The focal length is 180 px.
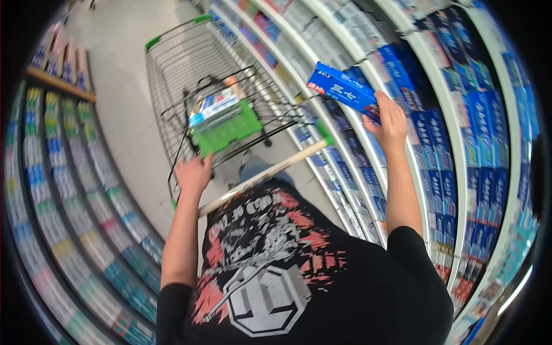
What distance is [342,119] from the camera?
80.4 centimetres

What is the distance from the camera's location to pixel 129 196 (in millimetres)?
1062

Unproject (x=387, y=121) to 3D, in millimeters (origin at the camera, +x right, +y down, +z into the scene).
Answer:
(240, -122, 305)

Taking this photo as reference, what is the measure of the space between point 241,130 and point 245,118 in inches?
2.36

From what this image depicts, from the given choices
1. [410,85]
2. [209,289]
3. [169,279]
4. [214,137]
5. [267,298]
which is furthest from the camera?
[214,137]

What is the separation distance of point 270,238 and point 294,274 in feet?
0.29

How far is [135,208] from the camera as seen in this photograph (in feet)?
3.57

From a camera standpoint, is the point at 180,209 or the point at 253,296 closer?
the point at 253,296

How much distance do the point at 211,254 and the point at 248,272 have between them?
11.9 cm

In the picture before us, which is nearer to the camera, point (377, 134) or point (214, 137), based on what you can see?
point (377, 134)

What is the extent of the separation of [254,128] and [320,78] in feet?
1.38

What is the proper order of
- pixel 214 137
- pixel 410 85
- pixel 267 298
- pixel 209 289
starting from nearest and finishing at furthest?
pixel 267 298 → pixel 209 289 → pixel 410 85 → pixel 214 137

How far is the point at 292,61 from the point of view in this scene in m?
0.78

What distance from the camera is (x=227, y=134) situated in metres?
0.67

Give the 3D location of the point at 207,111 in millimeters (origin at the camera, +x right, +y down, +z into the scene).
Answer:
(-232, -236, 551)

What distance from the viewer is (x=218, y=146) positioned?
2.157 feet

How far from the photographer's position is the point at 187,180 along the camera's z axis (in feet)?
1.40

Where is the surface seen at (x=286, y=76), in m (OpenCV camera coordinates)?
(0.068, -0.597, 0.907)

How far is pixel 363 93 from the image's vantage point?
310 mm

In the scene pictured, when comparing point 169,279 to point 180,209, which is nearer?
point 169,279

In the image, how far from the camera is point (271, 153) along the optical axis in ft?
4.26

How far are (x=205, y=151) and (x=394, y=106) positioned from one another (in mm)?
639

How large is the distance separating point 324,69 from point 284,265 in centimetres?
36.0
